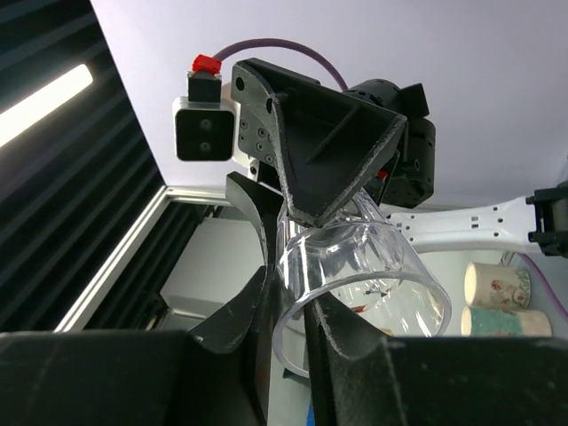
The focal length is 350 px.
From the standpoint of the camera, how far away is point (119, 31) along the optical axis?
68.6 cm

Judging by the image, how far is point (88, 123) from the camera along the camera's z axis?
2.21 metres

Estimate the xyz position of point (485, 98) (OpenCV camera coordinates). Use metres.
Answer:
(0.346, -0.212, 0.614)

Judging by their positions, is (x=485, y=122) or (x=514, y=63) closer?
(x=514, y=63)

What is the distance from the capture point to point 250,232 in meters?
3.33

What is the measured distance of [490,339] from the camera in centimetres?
3.4

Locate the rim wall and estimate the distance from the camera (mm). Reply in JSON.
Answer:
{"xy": [373, 275], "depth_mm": 107}

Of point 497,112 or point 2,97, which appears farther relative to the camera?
point 2,97

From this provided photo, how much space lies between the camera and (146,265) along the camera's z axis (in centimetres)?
296.4

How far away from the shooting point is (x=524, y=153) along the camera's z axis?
672 millimetres

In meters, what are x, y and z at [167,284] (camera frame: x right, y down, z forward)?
(-1.097, 0.583, 3.083)

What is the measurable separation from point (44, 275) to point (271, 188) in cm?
231.3

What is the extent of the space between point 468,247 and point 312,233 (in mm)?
401

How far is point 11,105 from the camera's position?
5.682 feet

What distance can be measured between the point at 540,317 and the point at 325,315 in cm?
76.9

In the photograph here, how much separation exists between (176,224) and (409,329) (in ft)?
10.74

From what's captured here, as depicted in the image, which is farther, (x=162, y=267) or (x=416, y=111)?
(x=162, y=267)

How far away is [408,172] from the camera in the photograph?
0.31m
